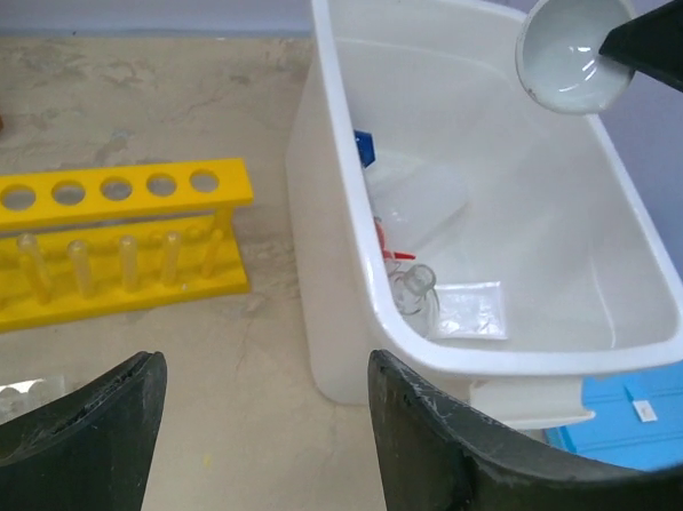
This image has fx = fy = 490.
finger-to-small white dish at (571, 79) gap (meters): 0.23
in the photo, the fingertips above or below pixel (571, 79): below
